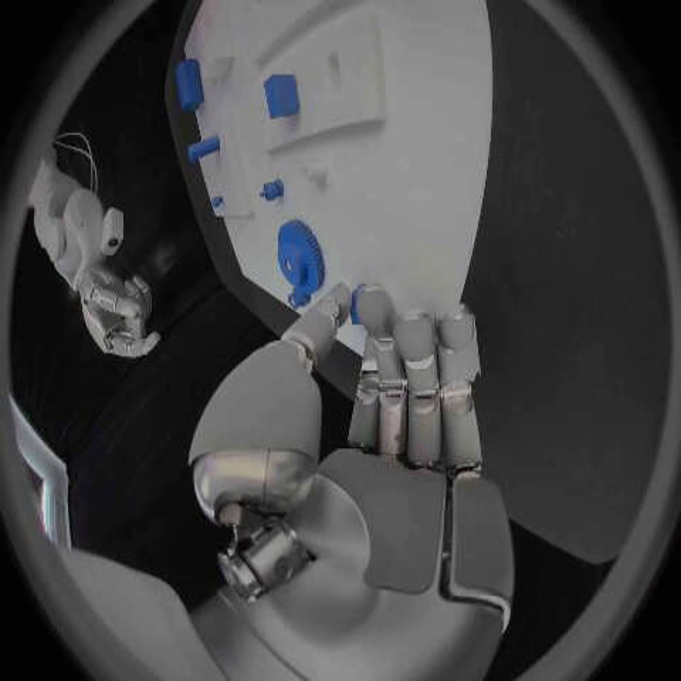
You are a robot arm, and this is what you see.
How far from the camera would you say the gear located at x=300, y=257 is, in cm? 14.6 centimetres.
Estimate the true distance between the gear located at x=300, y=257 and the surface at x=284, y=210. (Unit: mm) 46 millimetres.
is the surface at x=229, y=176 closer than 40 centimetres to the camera Yes.
